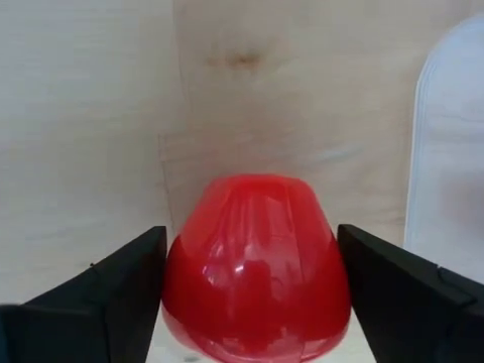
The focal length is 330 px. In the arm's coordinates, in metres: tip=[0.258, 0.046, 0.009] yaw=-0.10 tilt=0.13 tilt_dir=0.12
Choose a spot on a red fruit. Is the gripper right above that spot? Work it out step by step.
Red fruit: at (257, 304)
Going straight down, the gripper lands at: (252, 238)
Error right in the picture ≈ -0.006 m
Error up in the picture ≈ 0.000 m
Picture right, in the arm's axes = (cos(yaw), sin(yaw)) = (cos(-0.10), sin(-0.10)) = (0.995, -0.100)
Picture up, in the arm's axes = (-sin(yaw), cos(yaw)) = (0.100, 0.995)
Move = error right × picture right + error up × picture up = -0.006 × (0.995, -0.100) + 0.000 × (0.100, 0.995) = (-0.006, 0.001) m
New position = tip + move = (0.258, 0.046) + (-0.006, 0.001) = (0.252, 0.047) m
Distance to move = √((-0.006)² + 0.001²) = 0.006 m
Lined up (within 0.02 m)? 0.006 < 0.02, so yes
